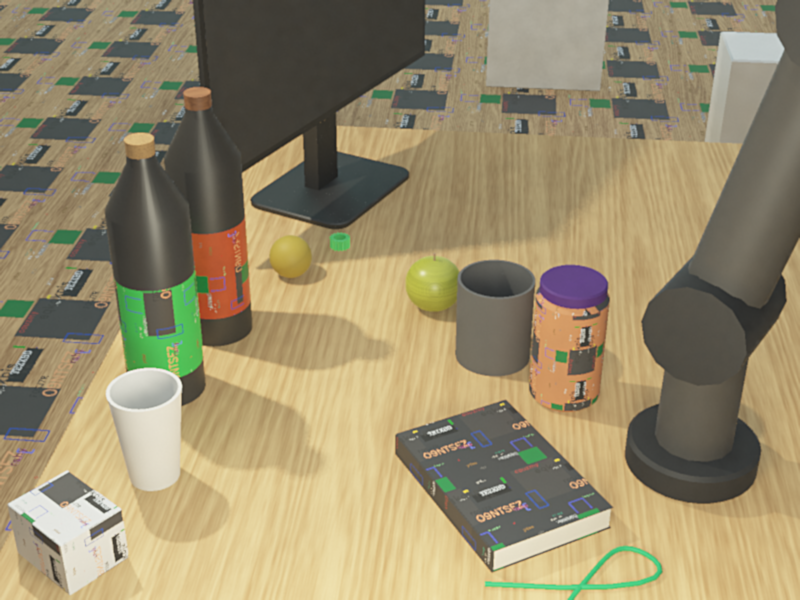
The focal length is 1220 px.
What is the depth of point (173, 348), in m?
1.334
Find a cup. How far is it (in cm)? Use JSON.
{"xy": [148, 428], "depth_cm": 120.0}
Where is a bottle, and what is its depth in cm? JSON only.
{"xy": [155, 270], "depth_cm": 127.9}
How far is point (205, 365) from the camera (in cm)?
144.7
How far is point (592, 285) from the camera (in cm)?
131.3
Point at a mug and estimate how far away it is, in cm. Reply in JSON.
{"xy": [494, 320], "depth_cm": 139.0}
